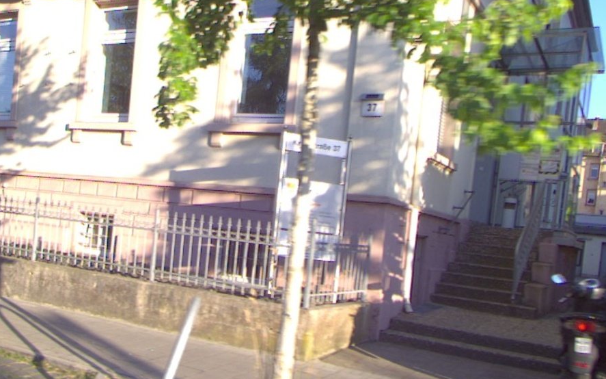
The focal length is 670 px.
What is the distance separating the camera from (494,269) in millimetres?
11903

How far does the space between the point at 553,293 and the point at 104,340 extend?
824cm

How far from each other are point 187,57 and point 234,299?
13.6ft

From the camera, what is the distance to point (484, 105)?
299 centimetres

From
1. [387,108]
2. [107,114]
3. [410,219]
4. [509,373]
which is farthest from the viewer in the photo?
[107,114]

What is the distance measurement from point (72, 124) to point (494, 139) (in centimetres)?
985

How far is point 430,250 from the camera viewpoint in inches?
440

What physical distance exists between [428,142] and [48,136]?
6.49 metres

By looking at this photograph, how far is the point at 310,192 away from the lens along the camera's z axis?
4.12 meters

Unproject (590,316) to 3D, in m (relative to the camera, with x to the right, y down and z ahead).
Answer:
(2.68, 1.17, 6.75)

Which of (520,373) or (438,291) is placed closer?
(520,373)

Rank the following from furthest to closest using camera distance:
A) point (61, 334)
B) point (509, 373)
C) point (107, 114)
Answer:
point (107, 114) → point (509, 373) → point (61, 334)

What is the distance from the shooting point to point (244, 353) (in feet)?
23.8

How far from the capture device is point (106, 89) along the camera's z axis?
39.1 feet

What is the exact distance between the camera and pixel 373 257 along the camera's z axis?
29.2 feet

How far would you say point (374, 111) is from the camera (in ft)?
30.0

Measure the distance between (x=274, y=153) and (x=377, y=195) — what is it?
1.65 metres

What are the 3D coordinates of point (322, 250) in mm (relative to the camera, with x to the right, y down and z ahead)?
(221, 731, 8512)

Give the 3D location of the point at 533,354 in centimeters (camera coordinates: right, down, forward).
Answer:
(273, 193, 846)

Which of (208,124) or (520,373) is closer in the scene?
(520,373)

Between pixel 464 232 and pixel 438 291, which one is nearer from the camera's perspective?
pixel 438 291

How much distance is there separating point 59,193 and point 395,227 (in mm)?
5893

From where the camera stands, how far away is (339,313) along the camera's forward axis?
779 cm
